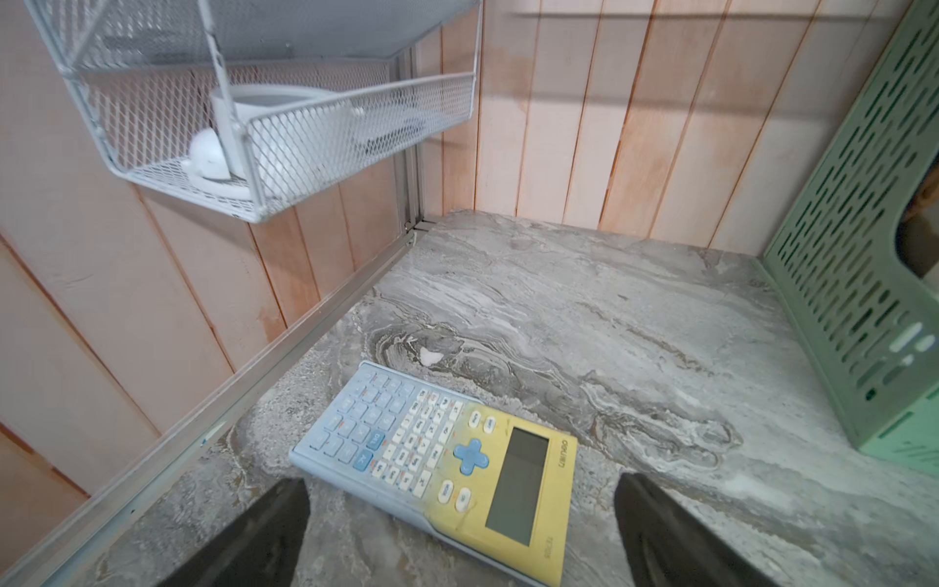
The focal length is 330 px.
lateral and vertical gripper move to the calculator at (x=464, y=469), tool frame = 0.2 cm right, 7.7 cm down
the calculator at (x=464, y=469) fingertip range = 10.0 cm
